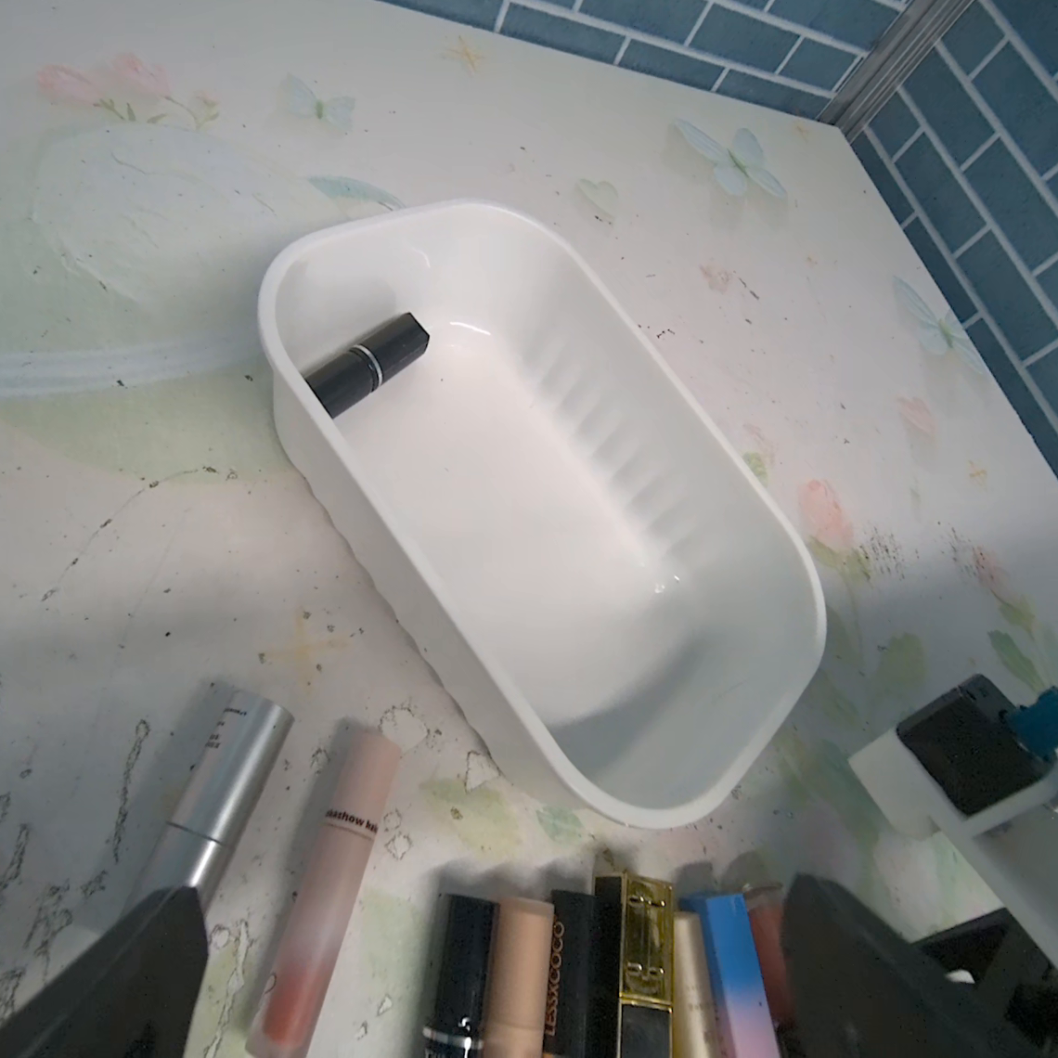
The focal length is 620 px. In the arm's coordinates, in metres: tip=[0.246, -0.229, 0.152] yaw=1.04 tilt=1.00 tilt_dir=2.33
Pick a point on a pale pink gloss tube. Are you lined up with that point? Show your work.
Pale pink gloss tube: pixel (322, 909)
Spot straight below the gripper: (327, 890)
Gap right in the image ≈ -0.001 m
Gap up in the image ≈ -0.005 m
Image right, in the arm's axes = (cos(yaw), sin(yaw)) = (cos(1.04), sin(1.04)) = (0.506, 0.862)
Image up, in the arm's axes = (-sin(yaw), cos(yaw)) = (-0.862, 0.506)
Move = gap right × image right + gap up × image up = -0.001 × (0.506, 0.862) + (-0.005) × (-0.862, 0.506) = (0.004, -0.003) m
Goal = tip + move = (0.246, -0.229) + (0.004, -0.003) = (0.250, -0.232) m
Distance to move = √(0.004² + (-0.003)²) = 0.005 m
Lined up (within 0.02 m)? 0.005 < 0.02, so yes
